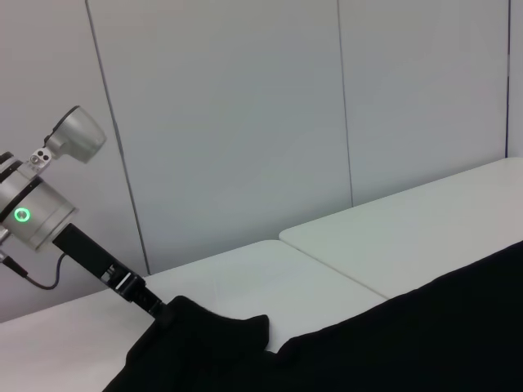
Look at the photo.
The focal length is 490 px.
Relative to the camera, is pixel <207, 90> nearer than the silvery metal cuff located at <32, 213>? (yes/no)
no
Tell me the distance between pixel <151, 258> and the silvery metal cuff located at <32, 213>. Round it.
It's about 32cm.
Is the camera more than 26cm away from pixel <79, 254>? (yes/no)
yes
Tell me how far into the scene pixel <146, 163> sits, measured from the camera. Round it.
73cm or so.
What distance separates pixel <363, 277> from pixel <146, 163>? Round it.
Looks like 35cm.
Seen from the camera, which is farther off, pixel <151, 258> or pixel <363, 277>?
I think pixel <151, 258>.
